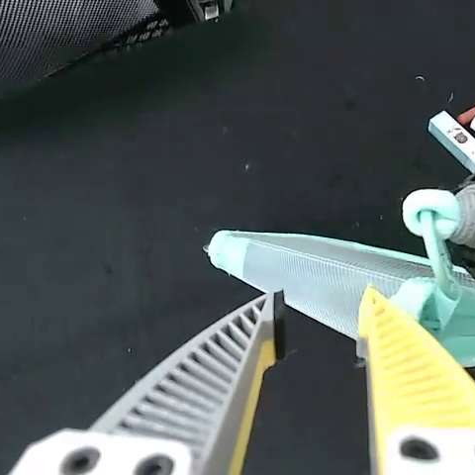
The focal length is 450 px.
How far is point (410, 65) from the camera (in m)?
0.42
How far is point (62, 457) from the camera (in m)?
0.07
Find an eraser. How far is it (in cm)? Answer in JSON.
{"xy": [457, 141], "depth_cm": 37.3}
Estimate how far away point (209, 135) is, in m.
0.42
